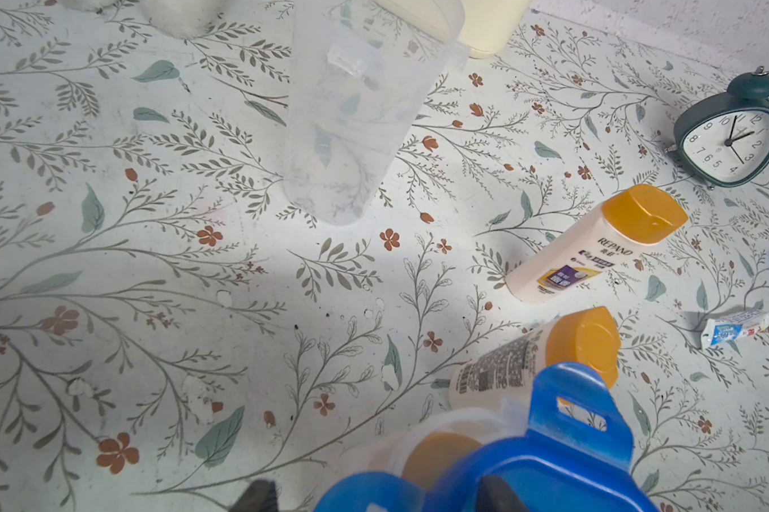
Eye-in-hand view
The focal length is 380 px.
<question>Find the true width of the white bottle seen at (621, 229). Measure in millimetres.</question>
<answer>Approximately 36 mm.</answer>
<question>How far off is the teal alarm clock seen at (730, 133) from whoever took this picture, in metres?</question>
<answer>Approximately 0.394 m.</answer>
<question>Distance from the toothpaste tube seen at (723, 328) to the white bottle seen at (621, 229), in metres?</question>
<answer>Approximately 0.213 m.</answer>
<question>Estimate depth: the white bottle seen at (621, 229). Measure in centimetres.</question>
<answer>Approximately 21.6 cm.</answer>
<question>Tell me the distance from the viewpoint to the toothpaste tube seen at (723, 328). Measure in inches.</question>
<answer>Approximately 13.2 in.</answer>
